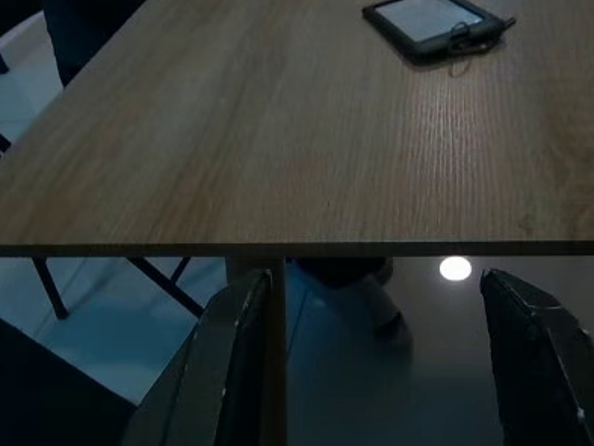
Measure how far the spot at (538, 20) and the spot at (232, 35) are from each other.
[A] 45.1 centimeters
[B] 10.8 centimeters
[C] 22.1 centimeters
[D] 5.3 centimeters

C

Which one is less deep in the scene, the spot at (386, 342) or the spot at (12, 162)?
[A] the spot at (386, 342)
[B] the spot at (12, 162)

B

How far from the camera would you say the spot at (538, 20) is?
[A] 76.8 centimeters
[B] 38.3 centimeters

B

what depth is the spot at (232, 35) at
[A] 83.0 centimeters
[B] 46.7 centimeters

B

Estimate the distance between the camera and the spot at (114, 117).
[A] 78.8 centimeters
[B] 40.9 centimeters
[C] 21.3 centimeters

B

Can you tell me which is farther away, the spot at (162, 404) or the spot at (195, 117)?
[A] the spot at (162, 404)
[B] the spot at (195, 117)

B

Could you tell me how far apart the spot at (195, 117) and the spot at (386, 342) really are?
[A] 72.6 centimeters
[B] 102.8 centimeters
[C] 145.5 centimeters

A

